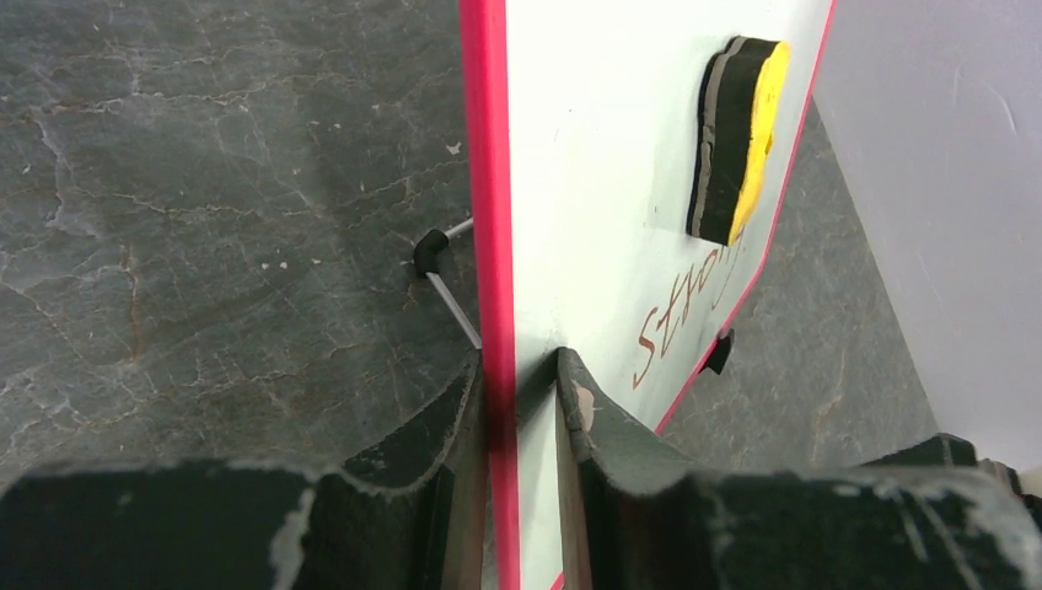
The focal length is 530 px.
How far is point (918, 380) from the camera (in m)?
0.644
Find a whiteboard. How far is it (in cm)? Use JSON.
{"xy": [615, 184], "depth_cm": 15.0}
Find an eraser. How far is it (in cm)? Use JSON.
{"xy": [737, 135], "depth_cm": 18.4}
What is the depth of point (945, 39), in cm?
61.8
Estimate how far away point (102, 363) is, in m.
0.176
